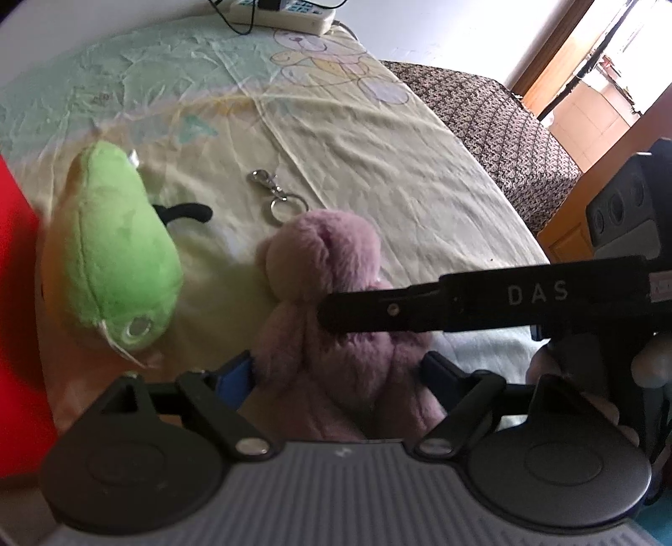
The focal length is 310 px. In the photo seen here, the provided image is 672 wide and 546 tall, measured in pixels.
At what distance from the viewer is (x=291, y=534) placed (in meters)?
0.036

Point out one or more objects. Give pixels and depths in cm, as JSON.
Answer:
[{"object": "white power strip", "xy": [290, 13], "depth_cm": 33.4}, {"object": "bear", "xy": [328, 261], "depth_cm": 14.8}, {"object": "clasp", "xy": [276, 197], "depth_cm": 21.7}, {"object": "dark patterned blanket", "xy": [504, 139], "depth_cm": 64.0}]

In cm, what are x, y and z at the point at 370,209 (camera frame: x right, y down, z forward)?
(1.8, -5.2, 23.5)

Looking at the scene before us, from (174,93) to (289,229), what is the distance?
234 millimetres

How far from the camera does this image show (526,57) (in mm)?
799

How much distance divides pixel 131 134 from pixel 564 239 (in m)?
1.478

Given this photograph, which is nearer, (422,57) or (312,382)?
(312,382)

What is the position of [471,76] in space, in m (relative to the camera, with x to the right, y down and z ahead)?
(0.406, -0.653, 0.795)

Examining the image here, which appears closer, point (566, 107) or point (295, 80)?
point (295, 80)

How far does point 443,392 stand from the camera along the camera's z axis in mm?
112

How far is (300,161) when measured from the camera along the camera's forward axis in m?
0.239

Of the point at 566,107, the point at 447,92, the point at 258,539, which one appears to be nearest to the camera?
the point at 258,539

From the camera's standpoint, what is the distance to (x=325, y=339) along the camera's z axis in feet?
0.470

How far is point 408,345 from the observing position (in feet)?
0.485

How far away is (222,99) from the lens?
0.826 feet

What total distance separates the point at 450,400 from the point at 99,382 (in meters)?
0.180

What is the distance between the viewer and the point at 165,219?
18.0 centimetres

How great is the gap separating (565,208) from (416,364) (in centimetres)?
131.7
